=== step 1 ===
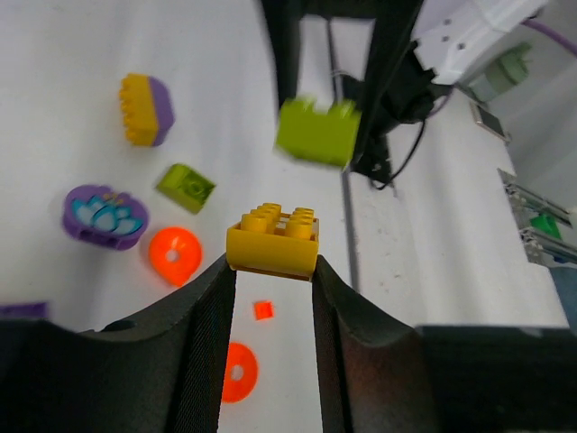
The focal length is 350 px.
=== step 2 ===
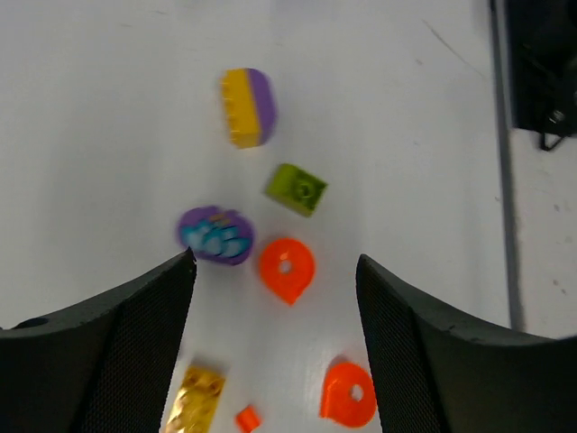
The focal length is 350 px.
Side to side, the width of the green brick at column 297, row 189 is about 47 mm.
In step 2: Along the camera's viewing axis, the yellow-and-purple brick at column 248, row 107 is 311 mm out.
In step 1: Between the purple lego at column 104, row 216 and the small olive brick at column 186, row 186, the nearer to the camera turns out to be the purple lego.
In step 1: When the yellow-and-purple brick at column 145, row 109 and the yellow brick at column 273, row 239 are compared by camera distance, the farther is the yellow-and-purple brick.
